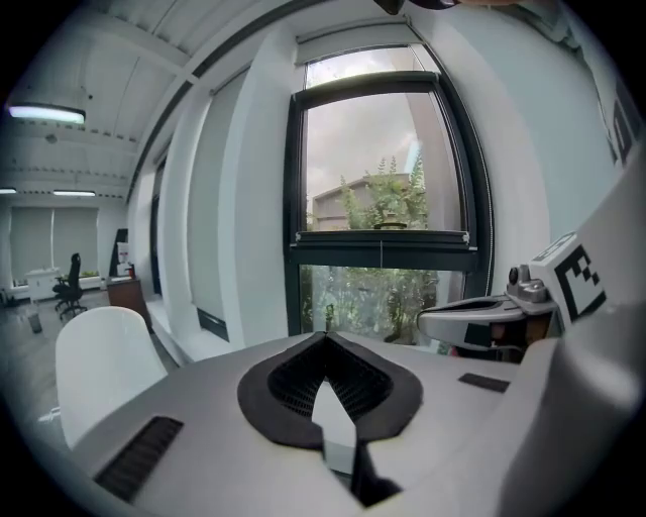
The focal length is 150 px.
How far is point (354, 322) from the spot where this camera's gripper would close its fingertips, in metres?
0.668

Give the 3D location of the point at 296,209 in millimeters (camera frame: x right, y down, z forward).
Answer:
(-122, -205, 613)

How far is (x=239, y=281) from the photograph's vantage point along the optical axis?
41.2 centimetres

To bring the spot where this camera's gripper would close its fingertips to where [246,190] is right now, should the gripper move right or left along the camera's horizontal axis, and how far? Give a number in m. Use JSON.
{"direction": "left", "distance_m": 0.253}

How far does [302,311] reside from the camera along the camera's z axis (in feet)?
2.482

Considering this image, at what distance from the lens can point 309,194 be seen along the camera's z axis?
673 mm

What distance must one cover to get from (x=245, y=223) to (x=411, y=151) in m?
0.680

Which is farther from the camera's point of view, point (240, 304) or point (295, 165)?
point (295, 165)

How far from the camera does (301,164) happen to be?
617mm

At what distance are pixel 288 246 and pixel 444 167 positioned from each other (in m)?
0.716

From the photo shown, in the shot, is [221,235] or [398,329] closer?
[221,235]

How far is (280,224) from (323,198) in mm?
228

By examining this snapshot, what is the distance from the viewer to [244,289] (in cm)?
42.9

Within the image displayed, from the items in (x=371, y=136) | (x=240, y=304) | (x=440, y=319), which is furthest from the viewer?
(x=371, y=136)

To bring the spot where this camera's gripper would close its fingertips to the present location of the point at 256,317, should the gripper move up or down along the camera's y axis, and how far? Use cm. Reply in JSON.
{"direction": "down", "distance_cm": 14.5}

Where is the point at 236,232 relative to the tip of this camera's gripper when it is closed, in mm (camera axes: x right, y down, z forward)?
(-263, -128, 291)

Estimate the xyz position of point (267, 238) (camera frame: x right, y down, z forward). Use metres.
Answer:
(-0.205, -0.070, 0.522)

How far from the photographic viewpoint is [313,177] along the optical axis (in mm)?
659

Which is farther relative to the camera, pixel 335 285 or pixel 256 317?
pixel 335 285

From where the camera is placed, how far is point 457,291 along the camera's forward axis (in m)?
0.505

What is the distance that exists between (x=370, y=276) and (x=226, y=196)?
62.4 cm

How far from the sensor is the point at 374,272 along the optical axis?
2.123ft

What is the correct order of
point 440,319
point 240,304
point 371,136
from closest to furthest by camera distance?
point 440,319 < point 240,304 < point 371,136

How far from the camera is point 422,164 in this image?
491 mm

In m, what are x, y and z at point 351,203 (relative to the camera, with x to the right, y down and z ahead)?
(0.110, -0.230, 0.610)

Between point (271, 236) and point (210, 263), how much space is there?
51.2 cm

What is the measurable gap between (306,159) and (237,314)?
2.323ft
